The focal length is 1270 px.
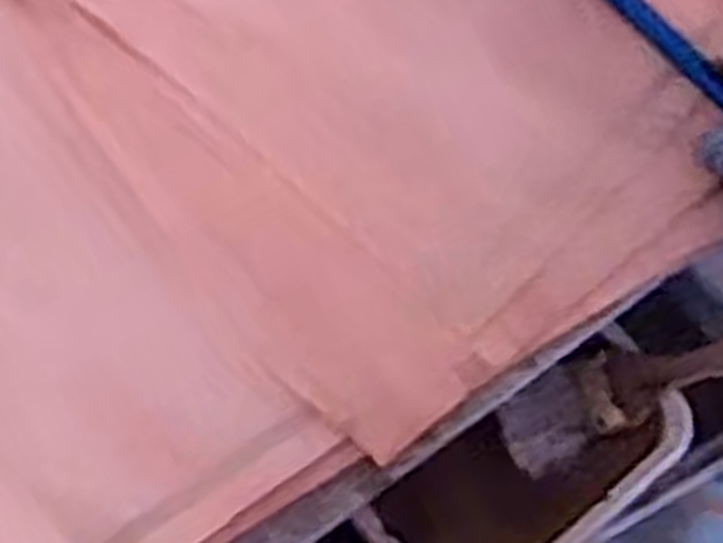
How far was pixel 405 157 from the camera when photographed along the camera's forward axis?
626 mm

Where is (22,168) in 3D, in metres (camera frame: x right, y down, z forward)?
(-0.161, -0.049, 0.603)

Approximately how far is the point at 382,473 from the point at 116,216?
17.3 centimetres

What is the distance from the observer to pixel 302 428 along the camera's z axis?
1.885 feet

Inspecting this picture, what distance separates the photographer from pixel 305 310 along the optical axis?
591 mm

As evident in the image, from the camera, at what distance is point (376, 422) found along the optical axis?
1.884ft

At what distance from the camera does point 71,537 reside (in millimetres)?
548

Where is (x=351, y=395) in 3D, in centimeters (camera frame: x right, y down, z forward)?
(-0.4, 5.6, 57.9)

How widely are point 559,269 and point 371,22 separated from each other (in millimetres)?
158

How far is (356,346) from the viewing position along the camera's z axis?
586 millimetres

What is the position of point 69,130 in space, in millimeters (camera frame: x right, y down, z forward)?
(-140, -68, 609)

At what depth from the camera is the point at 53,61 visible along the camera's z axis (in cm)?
61.8

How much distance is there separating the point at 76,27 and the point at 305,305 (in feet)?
0.593

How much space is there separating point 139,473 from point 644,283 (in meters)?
0.258

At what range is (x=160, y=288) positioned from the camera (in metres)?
0.592

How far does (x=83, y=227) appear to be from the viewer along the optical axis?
1.958ft
